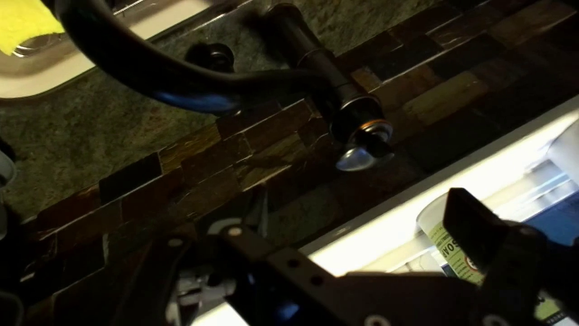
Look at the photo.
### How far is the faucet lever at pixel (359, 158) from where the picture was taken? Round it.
It's roughly 30 centimetres from the lens.

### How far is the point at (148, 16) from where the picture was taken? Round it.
It's roughly 41 centimetres from the lens.

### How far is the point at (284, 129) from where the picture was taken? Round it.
It's roughly 46 centimetres from the lens.

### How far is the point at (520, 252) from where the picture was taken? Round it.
It's roughly 10 centimetres from the lens.

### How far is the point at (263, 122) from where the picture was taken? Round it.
It's roughly 48 centimetres from the lens.

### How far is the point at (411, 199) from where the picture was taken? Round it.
It's roughly 34 centimetres from the lens.

